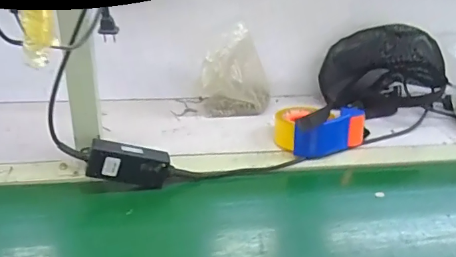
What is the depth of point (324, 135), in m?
0.749
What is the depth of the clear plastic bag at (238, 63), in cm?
84.6
